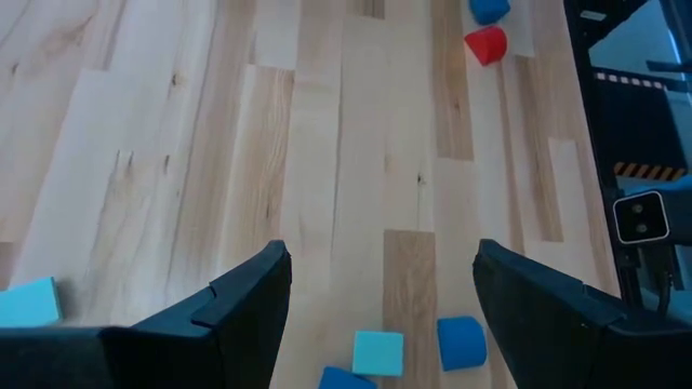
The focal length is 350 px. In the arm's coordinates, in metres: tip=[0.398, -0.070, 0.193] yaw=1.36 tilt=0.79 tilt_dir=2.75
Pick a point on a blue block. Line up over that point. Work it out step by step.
Blue block: pixel (460, 330)
Spot straight below the gripper: (322, 317)
Error right in the picture ≈ 0.107 m
Error up in the picture ≈ -0.010 m
Picture right, in the arm's axes = (cos(yaw), sin(yaw)) = (cos(1.36), sin(1.36)) = (0.209, 0.978)
Picture up, in the arm's axes = (-sin(yaw), cos(yaw)) = (-0.978, 0.209)
Move = error right * picture right + error up * picture up = 0.107 * (0.209, 0.978) + (-0.010) * (-0.978, 0.209) = (0.032, 0.103) m
Goal = tip + move = (0.398, -0.070) + (0.032, 0.103) = (0.430, 0.033) m
Distance to move = sqrt(0.032^2 + 0.103^2) = 0.108 m
Lined up before the move (within 0.02 m)? 0.108 >= 0.02, so no
